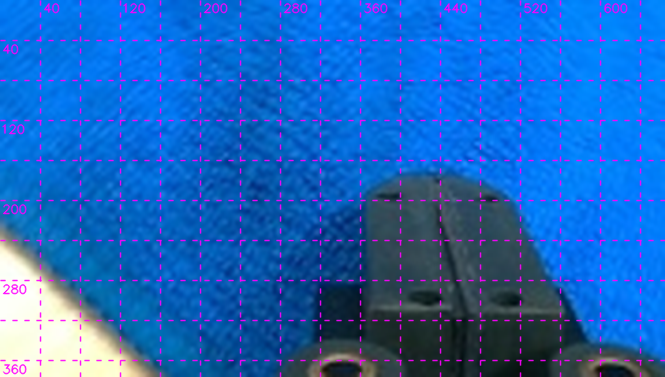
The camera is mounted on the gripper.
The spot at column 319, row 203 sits 0.109 m from the camera.
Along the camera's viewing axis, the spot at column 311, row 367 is 0.070 m out.
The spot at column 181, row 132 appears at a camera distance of 0.110 m.
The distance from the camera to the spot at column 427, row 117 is 0.125 m.
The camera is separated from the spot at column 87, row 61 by 0.113 m.
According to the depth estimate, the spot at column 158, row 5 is 0.122 m from the camera.
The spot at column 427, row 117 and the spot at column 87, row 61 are 0.050 m apart.
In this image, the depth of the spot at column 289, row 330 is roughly 0.099 m.
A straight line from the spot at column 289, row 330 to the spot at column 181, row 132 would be 0.031 m long.
